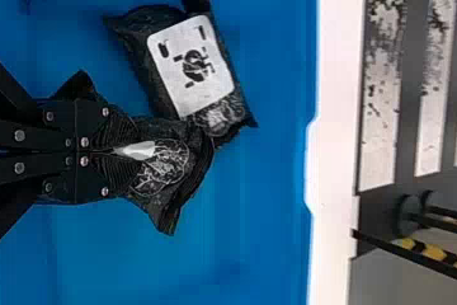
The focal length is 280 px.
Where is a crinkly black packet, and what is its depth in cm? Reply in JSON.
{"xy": [169, 37], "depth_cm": 20.2}
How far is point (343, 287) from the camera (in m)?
0.427
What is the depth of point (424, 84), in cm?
203.1
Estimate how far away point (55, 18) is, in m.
0.202
